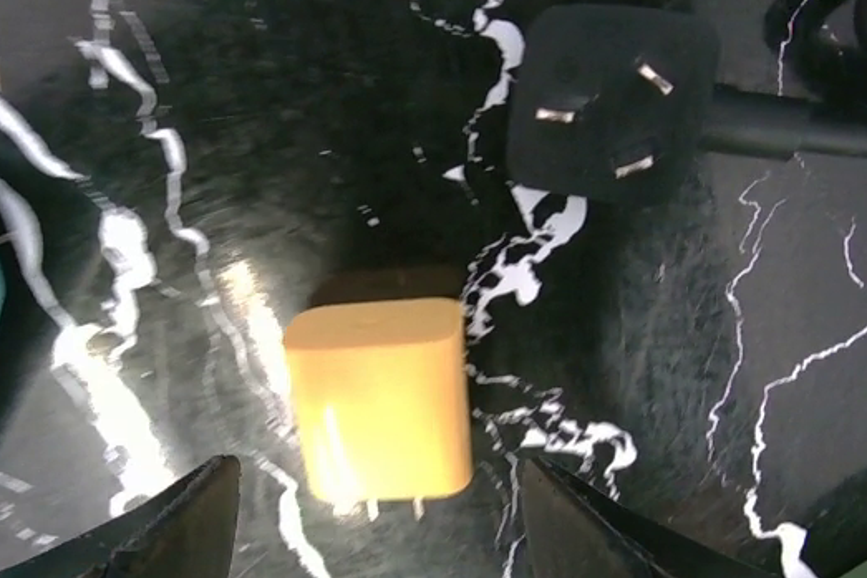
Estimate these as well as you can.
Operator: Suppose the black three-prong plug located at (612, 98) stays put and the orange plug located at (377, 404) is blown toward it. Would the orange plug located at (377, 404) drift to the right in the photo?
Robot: yes
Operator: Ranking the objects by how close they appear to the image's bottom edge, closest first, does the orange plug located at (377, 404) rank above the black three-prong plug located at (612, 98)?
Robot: yes
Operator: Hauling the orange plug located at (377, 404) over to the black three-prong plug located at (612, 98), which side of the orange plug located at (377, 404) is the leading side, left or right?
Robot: right
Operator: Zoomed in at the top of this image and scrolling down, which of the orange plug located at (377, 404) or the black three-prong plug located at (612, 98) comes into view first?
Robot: the black three-prong plug
